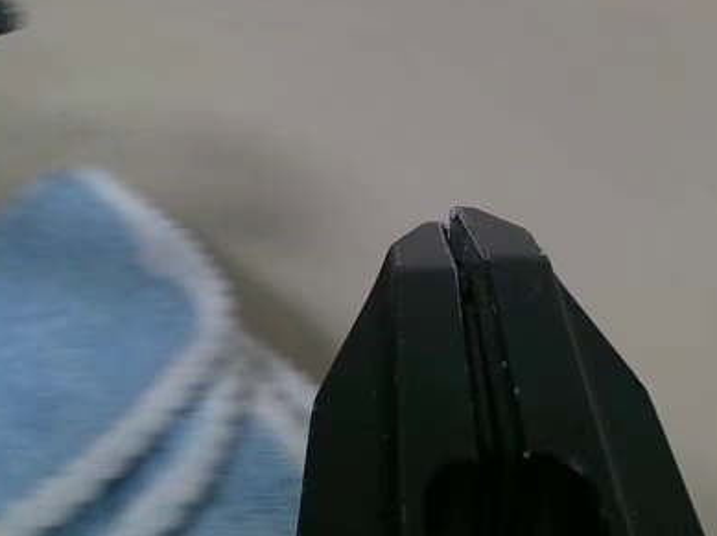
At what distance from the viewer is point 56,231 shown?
23.6cm

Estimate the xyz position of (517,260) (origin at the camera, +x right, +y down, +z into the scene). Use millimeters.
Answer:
(17, -1, 76)

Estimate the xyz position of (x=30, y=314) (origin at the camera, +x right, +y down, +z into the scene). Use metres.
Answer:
(-0.092, 0.013, 0.209)

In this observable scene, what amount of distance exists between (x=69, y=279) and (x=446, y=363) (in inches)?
6.97

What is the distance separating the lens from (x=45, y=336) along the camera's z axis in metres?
0.201

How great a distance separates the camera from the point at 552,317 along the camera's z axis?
70 millimetres

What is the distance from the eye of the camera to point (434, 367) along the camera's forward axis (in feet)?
0.217

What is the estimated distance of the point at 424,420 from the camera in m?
0.062

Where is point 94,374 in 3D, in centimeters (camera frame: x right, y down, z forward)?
(-6.6, 2.7, 18.9)

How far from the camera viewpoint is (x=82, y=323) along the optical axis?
20.4cm

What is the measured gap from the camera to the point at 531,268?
0.247ft

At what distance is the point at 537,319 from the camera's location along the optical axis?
0.228 feet

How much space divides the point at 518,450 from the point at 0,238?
217 millimetres

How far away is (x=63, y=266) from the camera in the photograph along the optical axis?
22.2 centimetres

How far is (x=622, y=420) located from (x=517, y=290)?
0.016 metres
